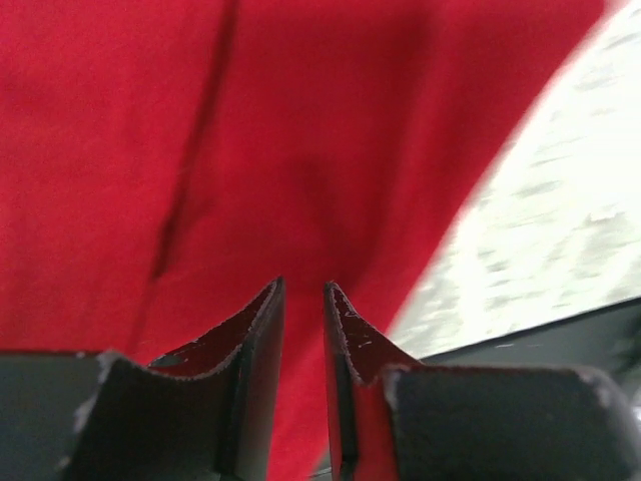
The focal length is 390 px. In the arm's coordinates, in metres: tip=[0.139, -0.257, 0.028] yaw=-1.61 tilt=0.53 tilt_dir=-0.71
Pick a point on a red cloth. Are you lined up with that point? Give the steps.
Red cloth: at (353, 119)
Going straight down, the gripper lands at: (288, 263)
Error right in the picture ≈ 0.027 m
Error up in the picture ≈ 0.058 m
Picture right, in the arm's axes = (cos(yaw), sin(yaw)) = (cos(-1.61), sin(-1.61)) = (-0.039, -0.999)
Picture up, in the arm's axes = (-sin(yaw), cos(yaw)) = (0.999, -0.039)
Move = error right × picture right + error up × picture up = 0.027 × (-0.039, -0.999) + 0.058 × (0.999, -0.039) = (0.057, -0.029) m
Goal = tip + move = (0.139, -0.257) + (0.057, -0.029) = (0.196, -0.286) m
Length of the move = √(0.057² + (-0.029)²) = 0.064 m
Lined up (within 0.02 m)? 0.064 ≥ 0.02, so no
